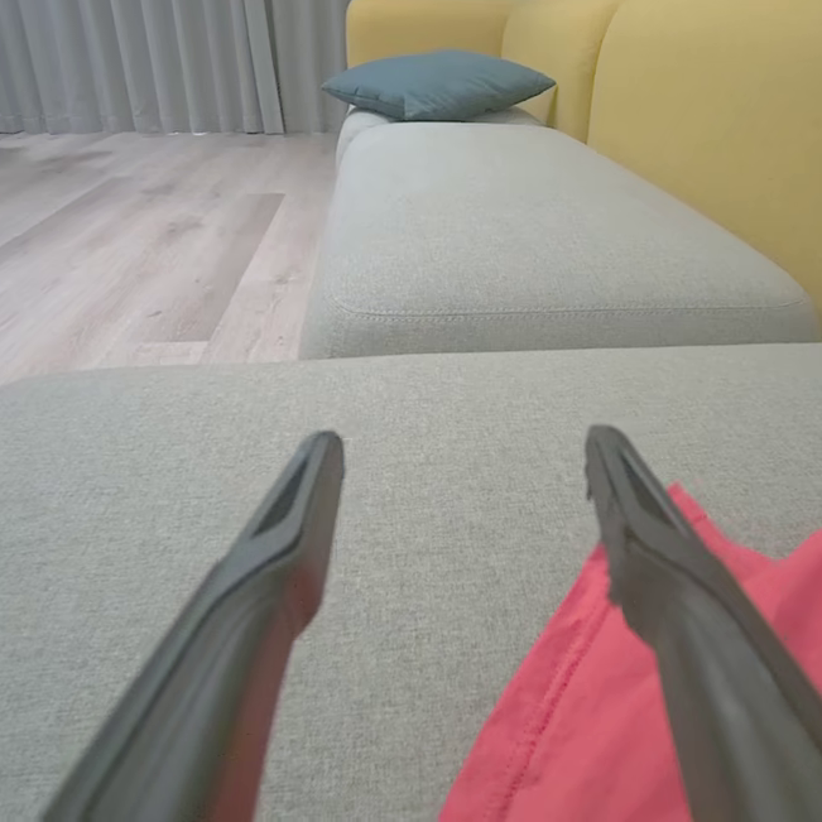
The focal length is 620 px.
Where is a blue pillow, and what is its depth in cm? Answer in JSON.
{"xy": [436, 85], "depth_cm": 155.8}
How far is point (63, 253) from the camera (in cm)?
167.9
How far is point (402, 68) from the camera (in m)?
1.646
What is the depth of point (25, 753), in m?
0.195
